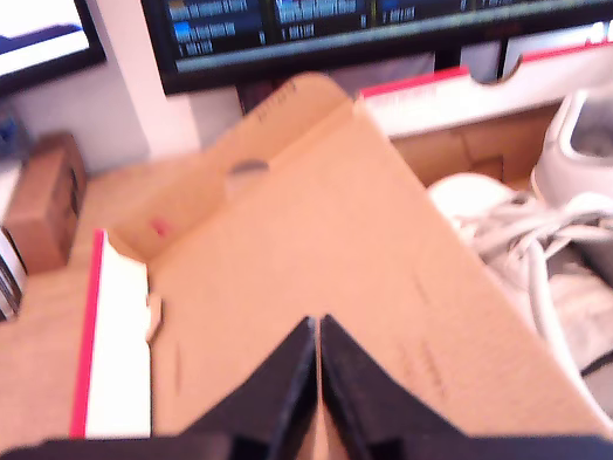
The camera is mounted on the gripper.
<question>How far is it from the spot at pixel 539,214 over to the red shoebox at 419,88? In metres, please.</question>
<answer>Roughly 0.148 metres.</answer>
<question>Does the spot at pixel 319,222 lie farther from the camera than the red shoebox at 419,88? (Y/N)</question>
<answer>N.</answer>
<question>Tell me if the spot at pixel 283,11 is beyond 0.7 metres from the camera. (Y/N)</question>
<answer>N.</answer>
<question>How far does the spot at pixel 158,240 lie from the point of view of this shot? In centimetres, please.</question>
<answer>Roughly 40.5 centimetres from the viewpoint.</answer>
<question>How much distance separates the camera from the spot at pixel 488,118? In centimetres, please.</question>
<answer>40.5 centimetres from the camera.</answer>
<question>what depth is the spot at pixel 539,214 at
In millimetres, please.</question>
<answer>I'd say 264 millimetres.</answer>
